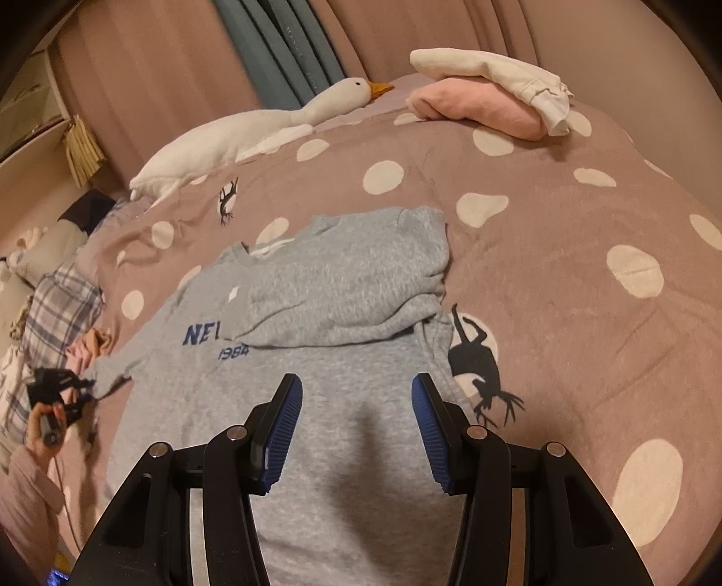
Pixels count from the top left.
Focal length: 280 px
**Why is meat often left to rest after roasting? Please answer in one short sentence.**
Resting helps the meat retain its juices when it is carved.

**What's the 3D distance the small grey sweatshirt @ [315, 383] to the spot at [377, 353]?**
Approx. 5.4 centimetres

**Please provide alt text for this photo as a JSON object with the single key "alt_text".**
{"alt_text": "A grey sweatshirt with one sleeve folded across it lies on a spotted bedcover, with black gripper jaws in the foreground."}

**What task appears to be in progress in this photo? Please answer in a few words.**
Folding a garment on a bed

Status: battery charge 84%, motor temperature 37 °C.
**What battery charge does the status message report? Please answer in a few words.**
84% battery charge

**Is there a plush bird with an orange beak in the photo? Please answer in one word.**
Yes

